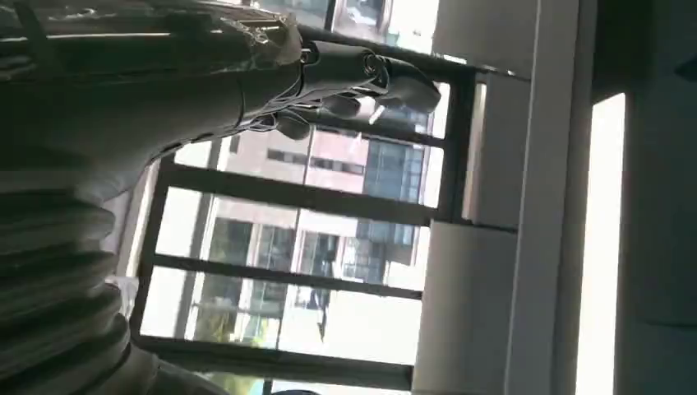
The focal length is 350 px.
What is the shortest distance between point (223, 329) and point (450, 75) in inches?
82.30

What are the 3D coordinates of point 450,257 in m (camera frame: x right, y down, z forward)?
(0.567, 0.348, 2.089)

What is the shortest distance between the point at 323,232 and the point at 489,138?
116.8 centimetres

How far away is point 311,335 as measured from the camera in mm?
2100

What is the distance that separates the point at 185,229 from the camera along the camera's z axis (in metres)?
2.064

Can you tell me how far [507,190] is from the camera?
2135 millimetres

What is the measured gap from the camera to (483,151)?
2.148 meters

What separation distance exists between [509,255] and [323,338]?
1216 mm

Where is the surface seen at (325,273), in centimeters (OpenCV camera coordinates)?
(-17.1, 44.5, 211.5)

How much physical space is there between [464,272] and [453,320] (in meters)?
0.283

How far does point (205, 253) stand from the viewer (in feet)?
6.762

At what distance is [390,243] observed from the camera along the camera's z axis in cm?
216.6

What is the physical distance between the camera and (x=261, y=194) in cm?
209.6

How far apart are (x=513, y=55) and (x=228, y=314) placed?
235.7 centimetres

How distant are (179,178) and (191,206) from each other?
17.3 centimetres

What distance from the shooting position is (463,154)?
7.273 ft

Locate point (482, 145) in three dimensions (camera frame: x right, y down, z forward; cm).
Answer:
(78.1, -33.1, 215.1)

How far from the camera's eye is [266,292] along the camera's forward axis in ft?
6.903
